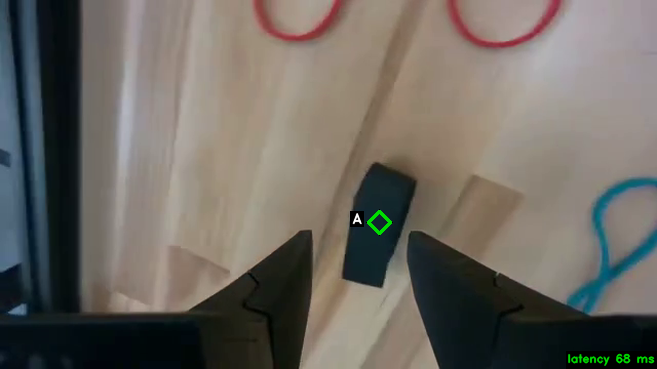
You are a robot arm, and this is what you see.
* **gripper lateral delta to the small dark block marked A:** Right by 0.9cm
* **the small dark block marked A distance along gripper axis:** 2.6cm
